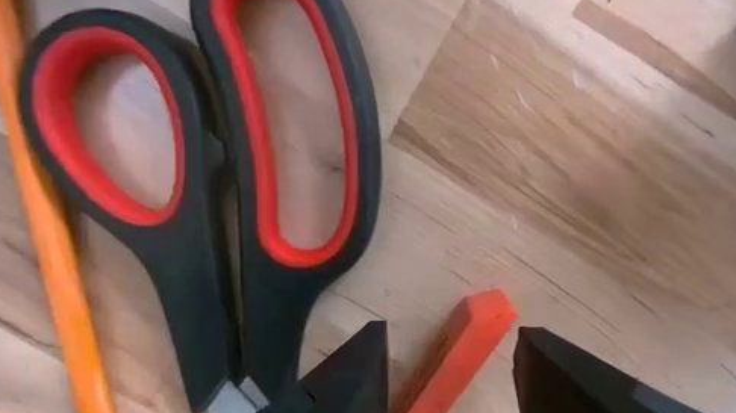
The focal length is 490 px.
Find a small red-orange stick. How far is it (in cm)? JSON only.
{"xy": [445, 377], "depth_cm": 11.3}
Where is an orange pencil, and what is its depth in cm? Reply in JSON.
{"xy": [40, 209], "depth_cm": 11.0}
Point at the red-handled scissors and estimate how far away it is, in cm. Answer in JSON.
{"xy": [220, 179], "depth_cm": 10.9}
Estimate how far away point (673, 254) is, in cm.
11.2
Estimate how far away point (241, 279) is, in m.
0.11
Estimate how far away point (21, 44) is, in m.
0.11
